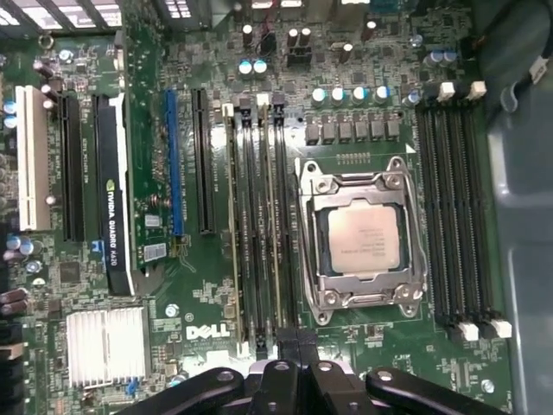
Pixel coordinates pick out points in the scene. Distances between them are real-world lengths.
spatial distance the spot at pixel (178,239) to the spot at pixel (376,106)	154 millimeters
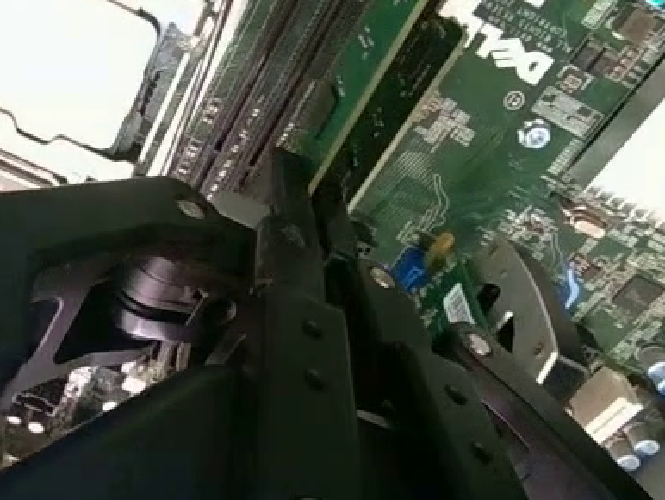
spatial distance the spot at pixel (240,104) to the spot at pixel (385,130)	42 millimeters
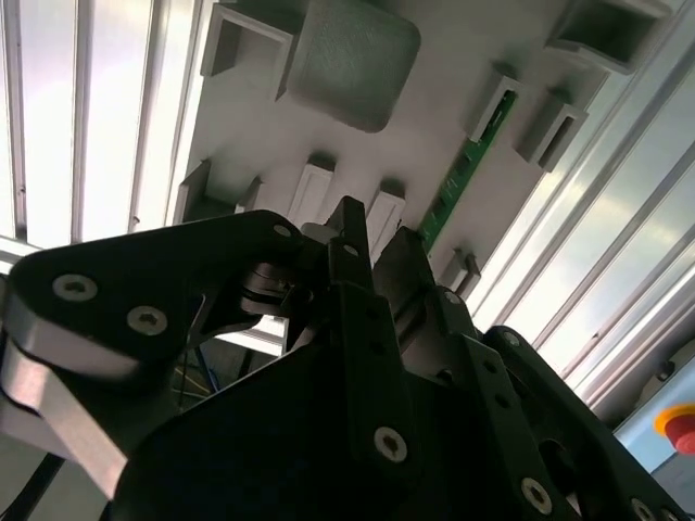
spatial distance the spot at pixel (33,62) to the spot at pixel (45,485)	1147 millimeters
